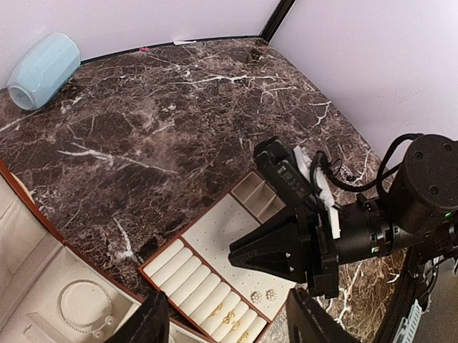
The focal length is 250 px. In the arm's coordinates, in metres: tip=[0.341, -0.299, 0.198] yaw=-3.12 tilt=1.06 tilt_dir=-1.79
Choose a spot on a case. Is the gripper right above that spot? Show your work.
Case: at (56, 299)
Where the gripper would land: (162, 310)
Error right in the image: about -0.117 m
Error up in the image: about -0.008 m (as if seen from straight overhead; perspective puts the point's pixel above the landing spot)
Image right, in the arm's axes = (cos(yaw), sin(yaw)) = (cos(-3.12), sin(-3.12)) = (-1.000, -0.022)
Image up, in the arm's axes = (-sin(yaw), cos(yaw)) = (0.022, -1.000)
Move = error right * image right + error up * image up = -0.117 * (-1.000, -0.022) + (-0.008) * (0.022, -1.000) = (0.117, 0.011) m
Goal = tip + move = (0.341, -0.299) + (0.117, 0.011) = (0.458, -0.288) m
Distance to move = sqrt(0.117^2 + 0.011^2) = 0.118 m
Lined up (within 0.02 m)? 0.118 >= 0.02, so no
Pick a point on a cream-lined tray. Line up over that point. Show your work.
Cream-lined tray: at (191, 269)
Where the gripper would land: (162, 310)
Error right in the image: about 0.025 m
Error up in the image: about 0.046 m
Image right, in the arm's axes = (cos(yaw), sin(yaw)) = (cos(-3.12), sin(-3.12)) = (-1.000, -0.022)
Image up, in the arm's axes = (-sin(yaw), cos(yaw)) = (0.022, -1.000)
Move = error right * image right + error up * image up = 0.025 * (-1.000, -0.022) + 0.046 * (0.022, -1.000) = (-0.024, -0.047) m
Goal = tip + move = (0.341, -0.299) + (-0.024, -0.047) = (0.317, -0.346) m
Distance to move = sqrt((-0.024)^2 + (-0.047)^2) = 0.053 m
Lined up to begin with (within 0.02 m)? 0.053 >= 0.02, so no
